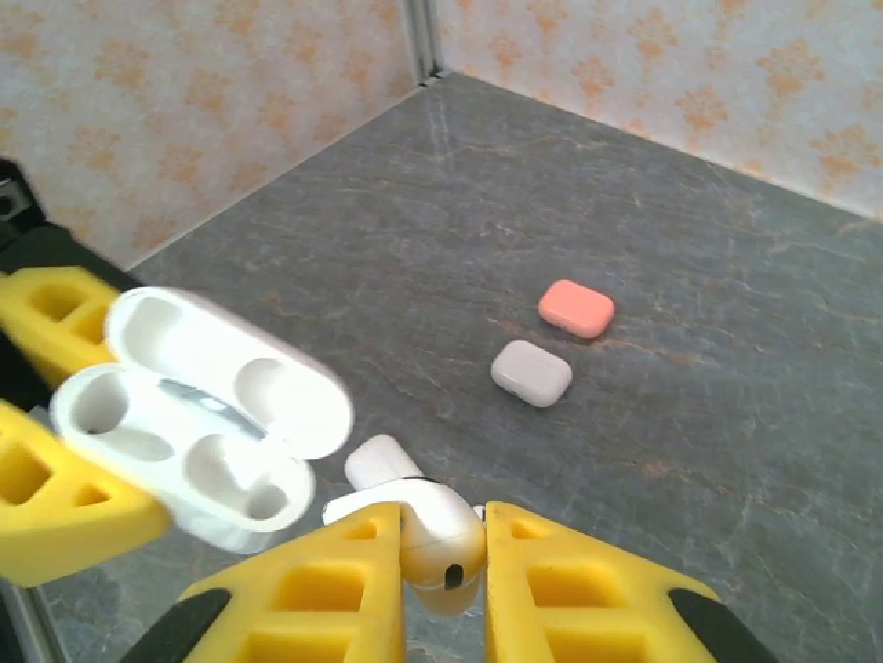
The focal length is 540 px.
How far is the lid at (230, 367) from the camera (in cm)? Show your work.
Physical size ≈ 6.0 cm
Edge pixels: (114, 303), (350, 433)
Size in pixels = √((350 − 114)² + (433 − 303)²) = 269 px
Depth = focal length × physical size / size in pixels = 540 × 6.0 / 269 = 12.0 cm
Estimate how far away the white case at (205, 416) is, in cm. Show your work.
Physical size ≈ 5.3 cm
Edge pixels: (120, 361), (313, 487)
Size in pixels = √((313 − 120)² + (487 − 361)²) = 230 px
Depth = focal length × physical size / size in pixels = 540 × 5.3 / 230 = 12.4 cm
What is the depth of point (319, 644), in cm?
5.8
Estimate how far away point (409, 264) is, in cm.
54.1
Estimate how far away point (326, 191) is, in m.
0.641
